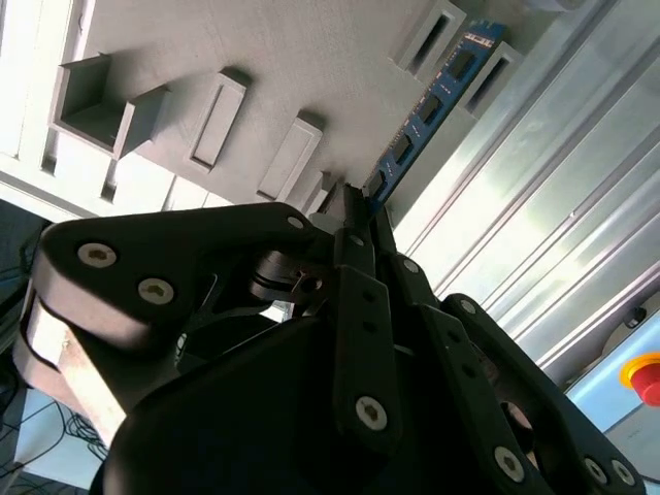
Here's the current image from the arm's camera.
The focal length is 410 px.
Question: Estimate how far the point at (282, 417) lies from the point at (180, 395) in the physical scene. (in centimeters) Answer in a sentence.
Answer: The point at (180, 395) and the point at (282, 417) sit about 1.6 centimetres from each other.

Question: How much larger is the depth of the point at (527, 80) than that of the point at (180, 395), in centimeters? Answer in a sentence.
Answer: The depth of the point at (527, 80) exceeds that of the point at (180, 395) by 16.3 centimetres.

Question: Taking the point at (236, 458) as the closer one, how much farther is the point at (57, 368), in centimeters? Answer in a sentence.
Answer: Relative to the point at (236, 458), the point at (57, 368) is further back by 2.3 centimetres.

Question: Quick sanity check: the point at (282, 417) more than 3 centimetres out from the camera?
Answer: yes

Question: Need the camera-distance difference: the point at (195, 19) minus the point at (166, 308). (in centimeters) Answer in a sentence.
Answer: Subtracting the depth of the point at (166, 308) from that of the point at (195, 19) gives 13.8 centimetres.

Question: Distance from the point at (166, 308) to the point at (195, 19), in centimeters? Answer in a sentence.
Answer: The actual distance between the point at (195, 19) and the point at (166, 308) is close to 19.3 centimetres.

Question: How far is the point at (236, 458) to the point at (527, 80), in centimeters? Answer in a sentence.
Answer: The distance of the point at (236, 458) from the point at (527, 80) is about 24.0 centimetres.

